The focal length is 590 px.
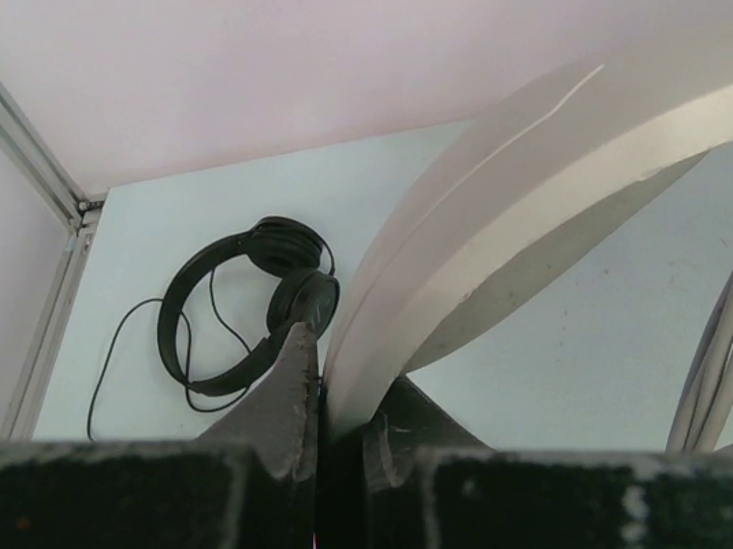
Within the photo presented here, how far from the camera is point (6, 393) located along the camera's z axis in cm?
58.4

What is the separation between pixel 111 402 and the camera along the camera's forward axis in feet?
1.701

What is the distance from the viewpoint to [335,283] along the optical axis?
0.511 m

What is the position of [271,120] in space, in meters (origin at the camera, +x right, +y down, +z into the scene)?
(-0.109, -0.176, 0.669)

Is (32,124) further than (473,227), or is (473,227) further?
(32,124)

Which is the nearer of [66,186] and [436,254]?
[436,254]

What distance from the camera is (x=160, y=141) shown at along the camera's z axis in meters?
0.681

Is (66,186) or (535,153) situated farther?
(66,186)

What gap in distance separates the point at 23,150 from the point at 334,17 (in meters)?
0.382

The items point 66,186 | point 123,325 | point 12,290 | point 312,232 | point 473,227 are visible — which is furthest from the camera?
point 66,186

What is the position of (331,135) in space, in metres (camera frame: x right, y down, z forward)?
(-0.042, -0.163, 0.689)

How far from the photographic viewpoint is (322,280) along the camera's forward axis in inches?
19.57

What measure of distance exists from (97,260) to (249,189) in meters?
0.184

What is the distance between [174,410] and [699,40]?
49.4 centimetres

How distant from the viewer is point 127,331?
56.8 centimetres

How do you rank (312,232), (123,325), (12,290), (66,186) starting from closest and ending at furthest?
(312,232), (123,325), (12,290), (66,186)

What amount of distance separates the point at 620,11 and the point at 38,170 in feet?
2.173

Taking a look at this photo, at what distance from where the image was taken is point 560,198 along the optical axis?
0.248 feet

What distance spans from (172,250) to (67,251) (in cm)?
17.5

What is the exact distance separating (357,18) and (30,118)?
0.382 m

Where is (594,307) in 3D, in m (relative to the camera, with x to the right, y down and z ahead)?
(0.190, 0.028, 0.495)

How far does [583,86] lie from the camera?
0.086 meters

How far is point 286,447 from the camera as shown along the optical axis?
75 mm
